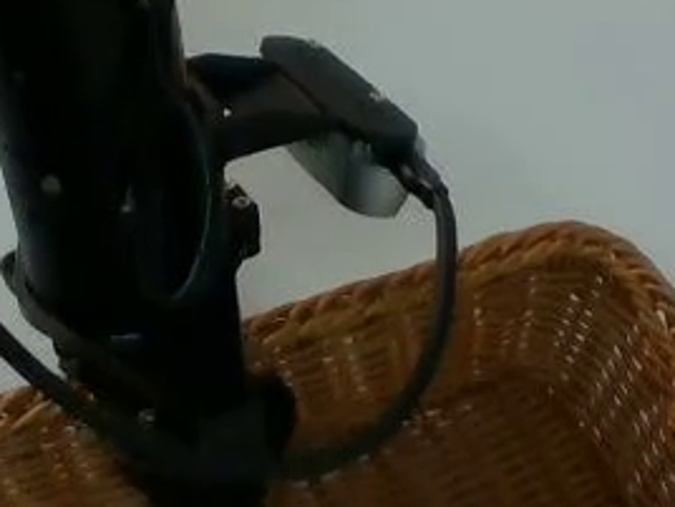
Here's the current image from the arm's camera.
Question: which is deeper pixel (512, 167) or pixel (8, 488)
Answer: Pixel (512, 167) lies farther out.

Question: Depth to pixel (298, 341), please. In inches, please.
Answer: It's roughly 19.5 in from the lens.

Question: Which is closer: pixel (646, 495), pixel (605, 208)?
Answer: Pixel (646, 495) sits closer.

Question: From this vantage point, how far off is pixel (308, 356)? In inches, please.
Answer: About 19.7 in.

